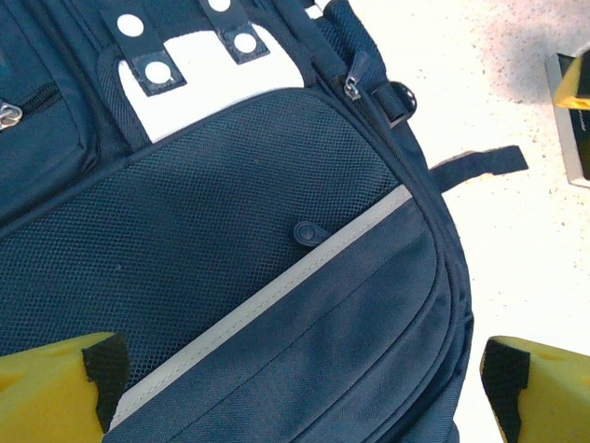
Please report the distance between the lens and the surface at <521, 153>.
Roughly 33.7cm from the viewpoint.
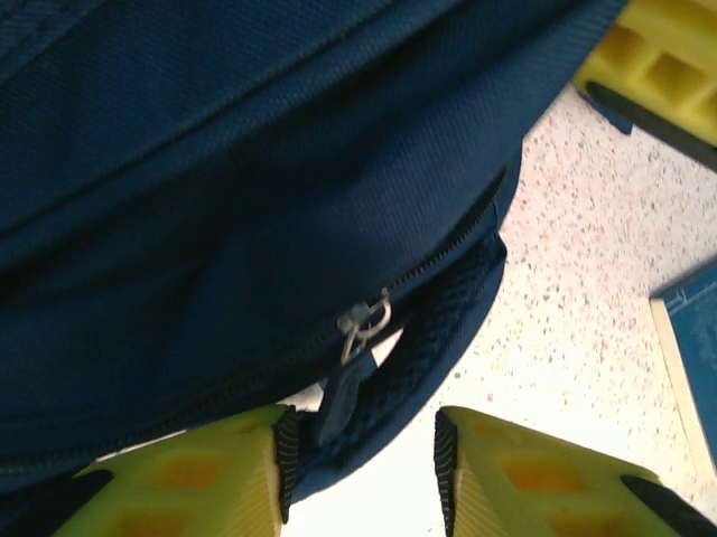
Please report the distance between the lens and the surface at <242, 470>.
Roughly 6.4cm from the viewpoint.
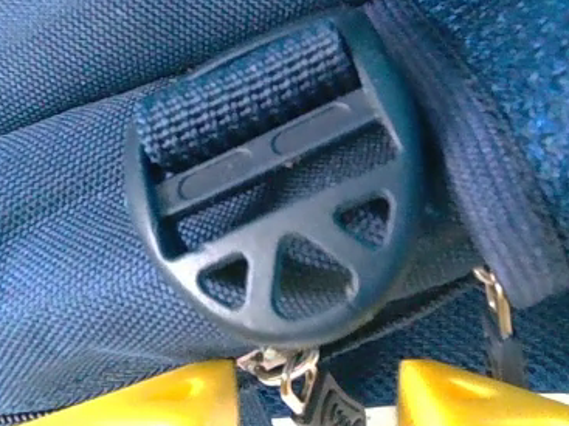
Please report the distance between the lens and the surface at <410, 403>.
Roughly 8.3cm from the viewpoint.
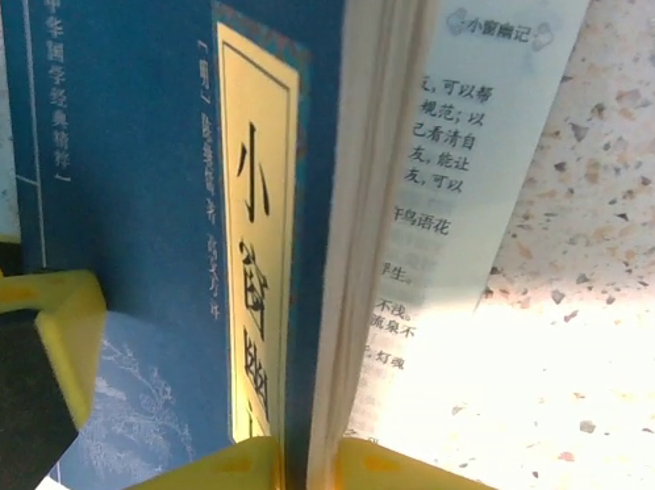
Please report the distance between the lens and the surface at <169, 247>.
Roughly 12.9cm from the viewpoint.
